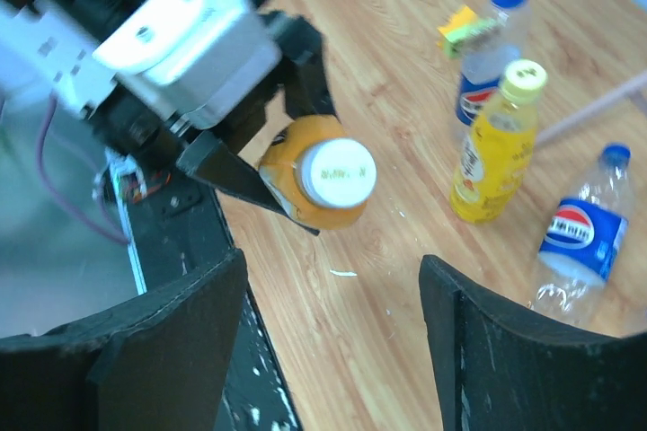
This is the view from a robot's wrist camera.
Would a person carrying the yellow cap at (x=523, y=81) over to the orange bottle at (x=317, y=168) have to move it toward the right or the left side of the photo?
left
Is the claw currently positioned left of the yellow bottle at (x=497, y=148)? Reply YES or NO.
YES
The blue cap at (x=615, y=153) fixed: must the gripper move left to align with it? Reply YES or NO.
NO
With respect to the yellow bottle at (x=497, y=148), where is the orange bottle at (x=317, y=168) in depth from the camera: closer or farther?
closer
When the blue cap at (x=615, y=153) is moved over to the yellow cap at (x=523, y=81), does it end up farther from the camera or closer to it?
closer
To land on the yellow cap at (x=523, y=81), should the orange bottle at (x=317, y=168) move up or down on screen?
up
